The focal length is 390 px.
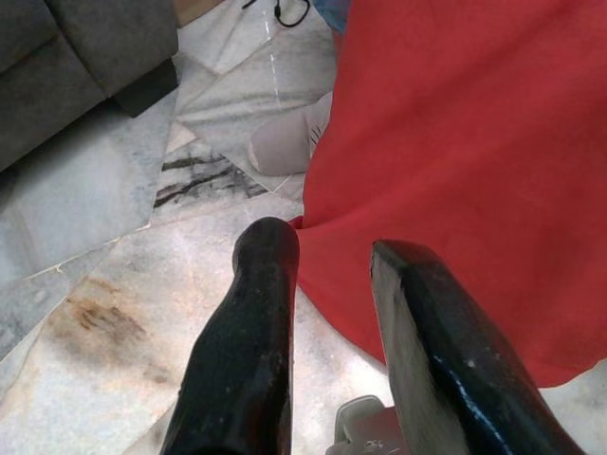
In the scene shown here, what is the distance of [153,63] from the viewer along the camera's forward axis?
69.7cm

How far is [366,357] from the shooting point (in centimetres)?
53.7

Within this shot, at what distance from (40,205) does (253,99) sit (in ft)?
1.433

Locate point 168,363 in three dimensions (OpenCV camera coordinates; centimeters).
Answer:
(-19.8, 19.7, 55.3)

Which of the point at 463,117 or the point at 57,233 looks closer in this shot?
the point at 463,117

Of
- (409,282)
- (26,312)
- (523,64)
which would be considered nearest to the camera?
(409,282)

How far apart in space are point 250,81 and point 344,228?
527mm

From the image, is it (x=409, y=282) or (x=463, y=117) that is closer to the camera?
(x=409, y=282)

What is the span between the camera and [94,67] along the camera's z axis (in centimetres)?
62.5

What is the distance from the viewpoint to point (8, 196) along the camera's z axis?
70.1cm

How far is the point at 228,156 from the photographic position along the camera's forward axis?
0.705m

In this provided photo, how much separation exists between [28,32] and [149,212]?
299 millimetres

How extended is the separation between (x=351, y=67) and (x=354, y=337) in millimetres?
366

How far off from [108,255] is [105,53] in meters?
0.329

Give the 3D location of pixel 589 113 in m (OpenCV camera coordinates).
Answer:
(0.142, -0.057, 0.192)

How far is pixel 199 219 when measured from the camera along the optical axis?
65.2cm

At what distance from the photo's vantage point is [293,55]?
0.810 metres

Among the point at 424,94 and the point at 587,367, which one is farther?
the point at 587,367

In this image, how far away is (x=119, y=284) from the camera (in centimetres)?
61.1

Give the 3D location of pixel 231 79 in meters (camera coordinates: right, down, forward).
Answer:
(-0.152, -0.303, 0.790)

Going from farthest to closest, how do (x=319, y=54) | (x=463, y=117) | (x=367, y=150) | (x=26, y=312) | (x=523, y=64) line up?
(x=319, y=54), (x=26, y=312), (x=367, y=150), (x=463, y=117), (x=523, y=64)

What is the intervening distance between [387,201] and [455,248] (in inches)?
2.57

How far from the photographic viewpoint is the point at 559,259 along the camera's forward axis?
10.04 inches
